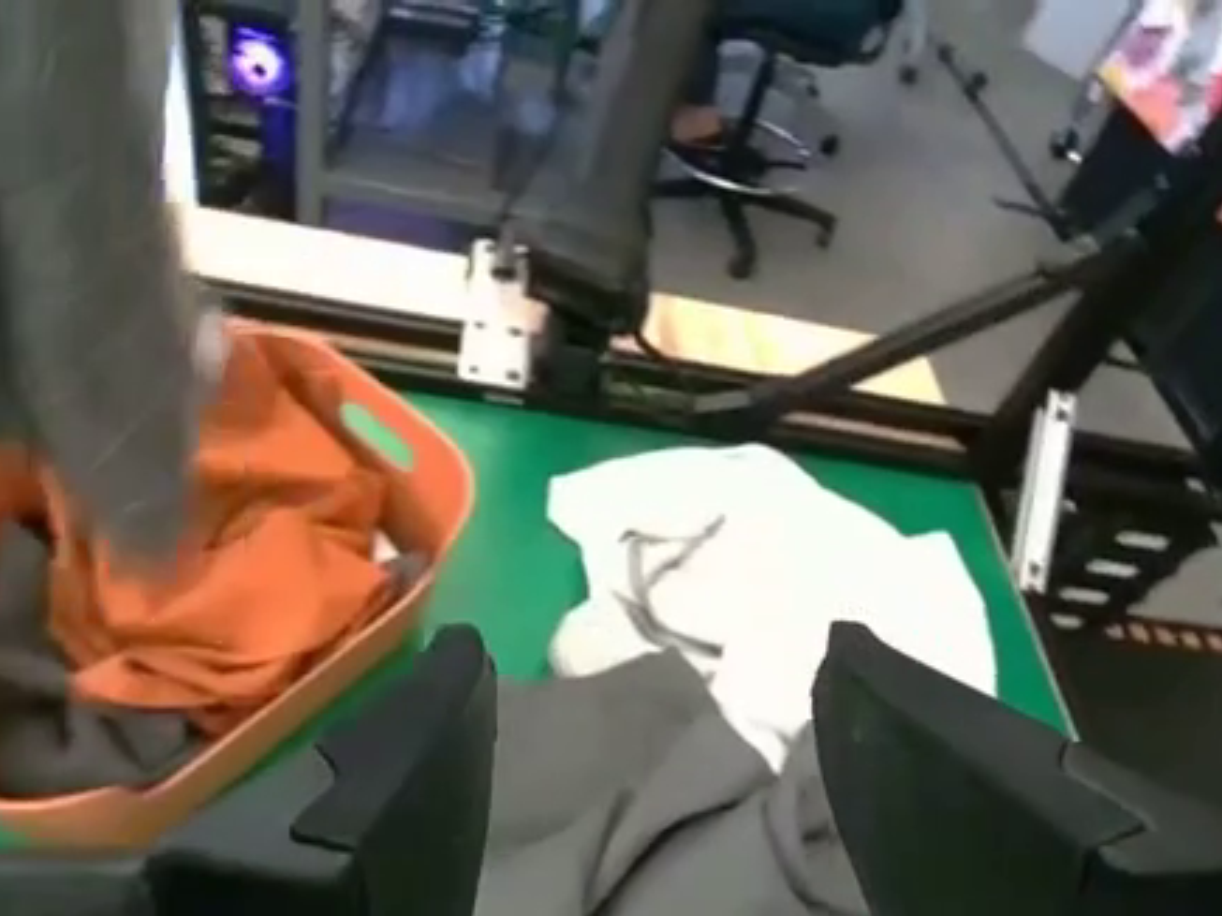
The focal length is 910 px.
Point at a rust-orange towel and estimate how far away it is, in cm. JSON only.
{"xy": [195, 642], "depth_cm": 41.4}
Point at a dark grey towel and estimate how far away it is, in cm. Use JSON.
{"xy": [667, 897], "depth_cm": 39.8}
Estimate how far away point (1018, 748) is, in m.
0.072
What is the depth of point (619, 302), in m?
0.639
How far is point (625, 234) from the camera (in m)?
0.610
